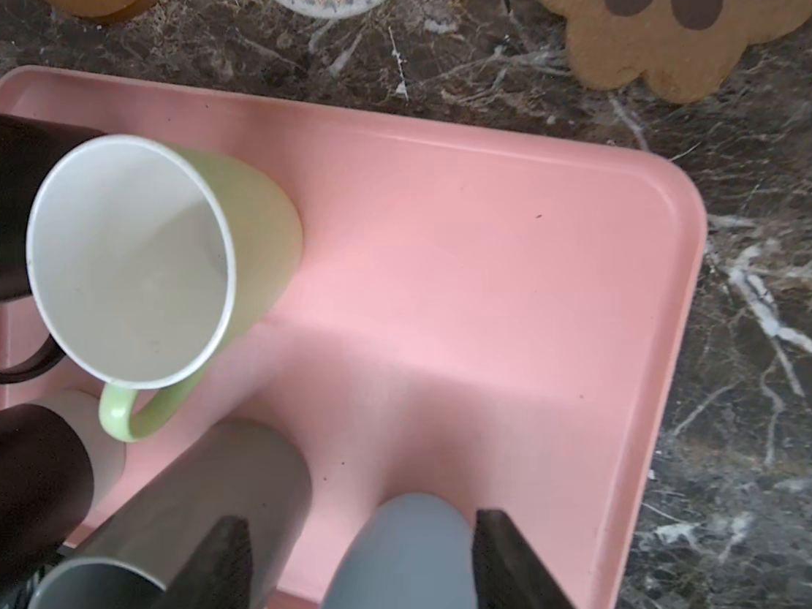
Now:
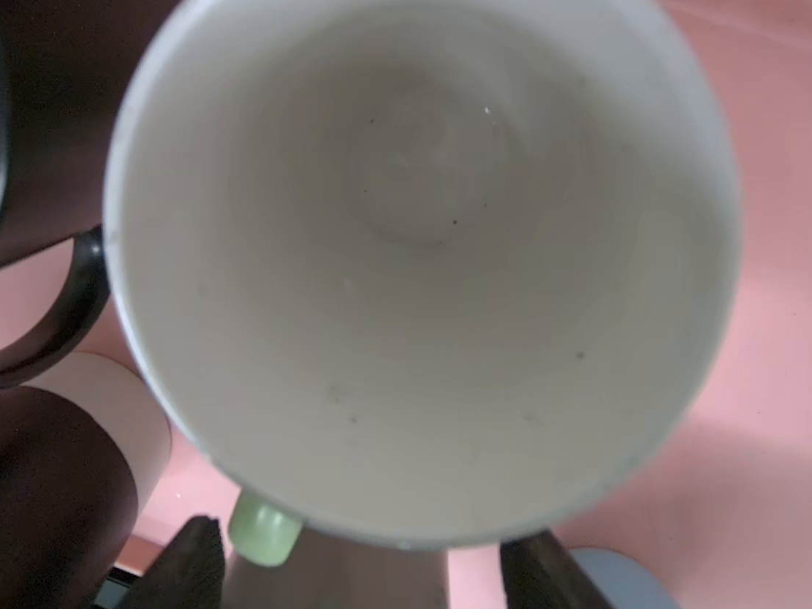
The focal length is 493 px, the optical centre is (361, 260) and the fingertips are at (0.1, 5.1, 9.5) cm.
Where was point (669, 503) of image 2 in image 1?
[444, 447]
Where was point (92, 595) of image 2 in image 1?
[57, 542]
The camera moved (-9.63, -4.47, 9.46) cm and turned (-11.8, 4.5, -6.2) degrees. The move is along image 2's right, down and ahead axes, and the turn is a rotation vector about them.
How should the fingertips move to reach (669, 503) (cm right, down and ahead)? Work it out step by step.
Same point in image 1: (444, 447)
Lens distortion: small
Corrected for the turn = (444, 447) rotated by (11.8, -4.5, 6.2) degrees = (387, 342)
Disparity in x = 387 − 669 = -282 px
Pixels from centre = 387 − 361 = 26 px
Depth = (focal length × move right − pixels from centre × move ahead) ÷ disparity = (493 × (-9.63) − 26 × 9.46) ÷ (-282) = (-4747.59 − 245.96) ÷ (-282) = -4993.55 ÷ (-282) = 17.7 cm
Right of the camera ≈ 11.1 cm
Down from the camera ≈ 8.2 cm
From the fingertips = (right, down, depth) − fingertips = (11.1, 8.2, 17.7) − (0.1, 5.1, 9.5) = (11.0, 3.1, 8.2) cm
If I closed now, would that point be between the fingertips? no
